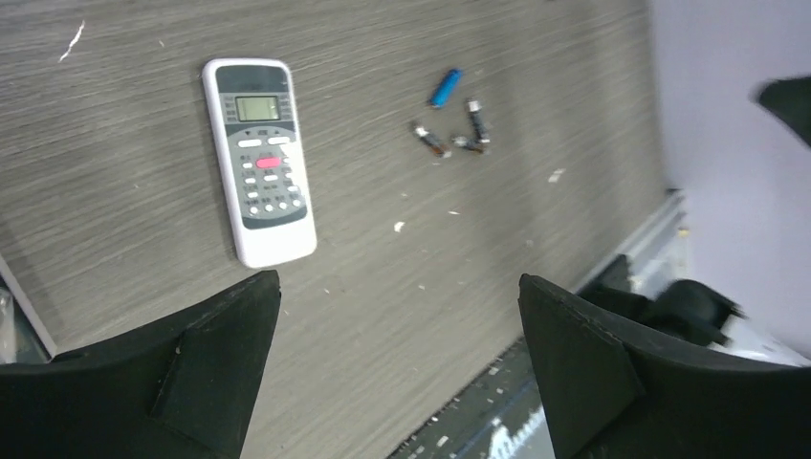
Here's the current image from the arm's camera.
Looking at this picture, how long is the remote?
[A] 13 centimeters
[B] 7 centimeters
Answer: [A] 13 centimeters
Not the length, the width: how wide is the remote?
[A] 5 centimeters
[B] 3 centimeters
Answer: [A] 5 centimeters
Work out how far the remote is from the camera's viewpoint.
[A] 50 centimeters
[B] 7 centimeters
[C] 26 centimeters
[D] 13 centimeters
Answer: [C] 26 centimeters
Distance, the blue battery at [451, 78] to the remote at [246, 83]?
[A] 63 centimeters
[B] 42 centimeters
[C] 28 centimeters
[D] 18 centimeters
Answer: [D] 18 centimeters
